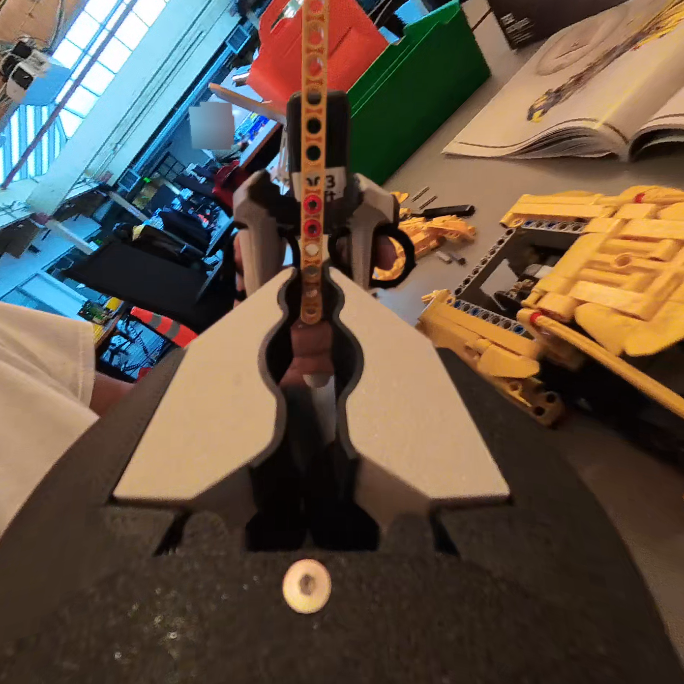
[request] How far from the spot at pixel (681, 297) is the spot at pixel (133, 296) (centimetres)? Just the number.
[reply] 120.8
[request] 30 centimeters: is the part-built yellow car model near (639, 275) farther than that from the camera? Write 1 for yes and 0 for no.
[reply] 0
[request] How far back from the spot at pixel (644, 292) is the spot at pixel (133, 296) along the optical axis (centimetres)? Just the number.
[reply] 95.2
[request] Tell me the distance between the camera and the open instruction booklet near (634, 86). (in centimetres) Just the number.
[reply] 26.3
[request] I'd like the distance from the camera to the grey table near (507, 168). (in centimetres) Just the number.
[reply] 37.2
[request] Let me check the distance from the green bin near (415, 86) to the open instruction booklet near (634, 86). (in centimetres) Just the number.
[reply] 31.8
